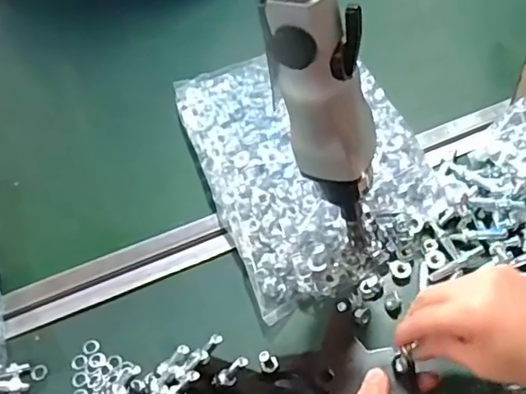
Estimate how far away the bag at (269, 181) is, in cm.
51.9
